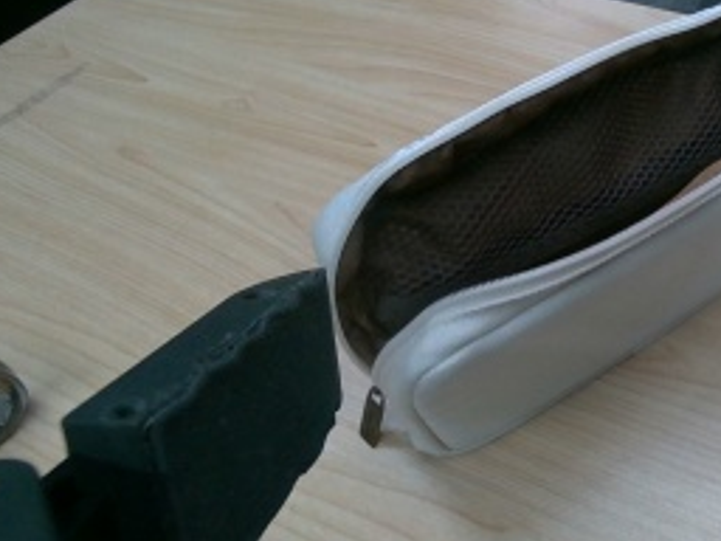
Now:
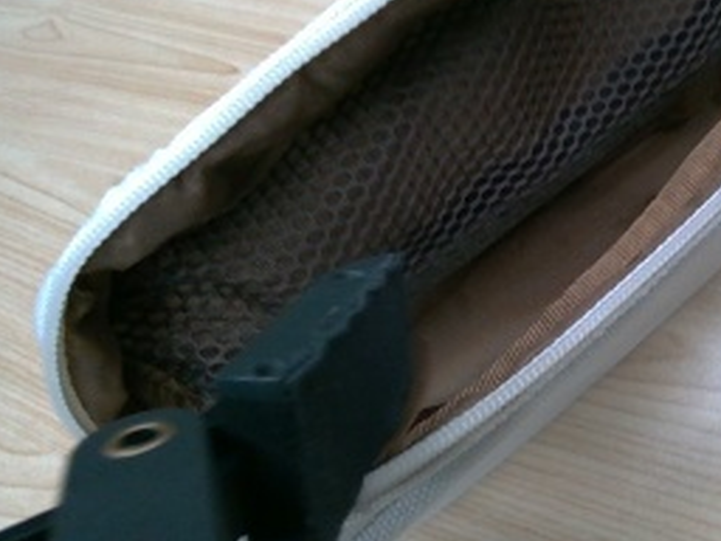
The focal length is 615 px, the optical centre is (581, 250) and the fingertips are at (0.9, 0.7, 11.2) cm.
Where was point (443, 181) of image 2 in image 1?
[546, 197]
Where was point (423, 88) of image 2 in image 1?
[547, 141]
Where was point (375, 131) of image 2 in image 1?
[521, 154]
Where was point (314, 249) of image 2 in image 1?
[467, 223]
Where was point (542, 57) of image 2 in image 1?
[612, 139]
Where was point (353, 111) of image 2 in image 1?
[512, 140]
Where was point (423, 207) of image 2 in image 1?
[530, 212]
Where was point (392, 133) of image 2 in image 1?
[528, 161]
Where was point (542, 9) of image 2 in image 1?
[616, 114]
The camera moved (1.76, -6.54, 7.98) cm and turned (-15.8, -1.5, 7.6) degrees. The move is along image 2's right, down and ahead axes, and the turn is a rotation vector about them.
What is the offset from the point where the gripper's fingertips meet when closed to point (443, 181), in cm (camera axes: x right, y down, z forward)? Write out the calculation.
Match in image 1: (546, 197)
Lens distortion: small
With the camera's turn undone = (546, 197) rotated by (15.8, 1.5, -7.6) degrees = (542, 23)
Disparity in y = 23 - 181 = -158 px
Pixels from centre = 23 - 250 = -227 px
Depth = (focal length · move down - pixels from centre · move ahead) / disparity = (615 · (-6.54) - (-227) · 7.98) / (-158) = (-4022.1 - (-1811.46)) / (-158) = -2210.64 / (-158) = 14.0 cm
Right of the camera = (x - centre x) · depth / focal length = (443 - 581) · 14.0 / 615 = -3.1 cm
Down from the camera = (y - centre y) · depth / focal length = (181 - 250) · 14.0 / 615 = -1.6 cm
From the fingertips = (right, down, depth) - fingertips = (-3.1, -1.6, 14.0) - (0.9, 0.7, 11.2) = (-4.0, -2.3, 2.8) cm
If I closed now, would that point be between the fingertips? no
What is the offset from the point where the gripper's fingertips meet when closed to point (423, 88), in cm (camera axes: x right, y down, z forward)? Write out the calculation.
Match in image 1: (547, 141)
Lens distortion: small
With the camera's turn undone = (547, 141) rotated by (15.8, 1.5, -7.6) degrees = (533, -42)
Disparity in y = -42 - 88 = -130 px
Pixels from centre = -42 - 250 = -292 px
Depth = (focal length · move down - pixels from centre · move ahead) / disparity = (615 · (-6.54) - (-292) · 7.98) / (-130) = (-4022.1 - (-2330.16)) / (-130) = -1691.94 / (-130) = 13.0 cm
Right of the camera = (x - centre x) · depth / focal length = (423 - 581) · 13.0 / 615 = -3.3 cm
Down from the camera = (y - centre y) · depth / focal length = (88 - 250) · 13.0 / 615 = -3.4 cm
From the fingertips = (right, down, depth) - fingertips = (-3.3, -3.4, 13.0) - (0.9, 0.7, 11.2) = (-4.2, -4.1, 1.8) cm
If I closed now, would that point be between the fingertips? no
